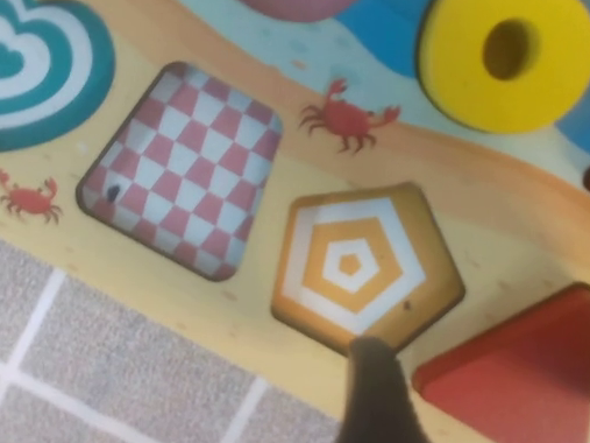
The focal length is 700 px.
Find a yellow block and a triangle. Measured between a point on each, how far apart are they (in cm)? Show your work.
Yellow block: at (510, 47), depth ~ 12.7 cm
Triangle: at (518, 382), depth ~ 13.9 cm
Gap across the image ~ 6.3 cm
Depth gap = 13.9 - 12.7 = 1.2 cm
Total distance = sqrt(gap across the image**2 + depth gap**2) = sqrt(6.3**2 + 1.2**2) = 6.4 cm
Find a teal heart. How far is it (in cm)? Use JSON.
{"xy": [19, 65], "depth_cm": 14.0}
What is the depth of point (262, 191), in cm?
14.0
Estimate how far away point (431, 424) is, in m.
0.14
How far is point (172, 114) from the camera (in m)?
0.14
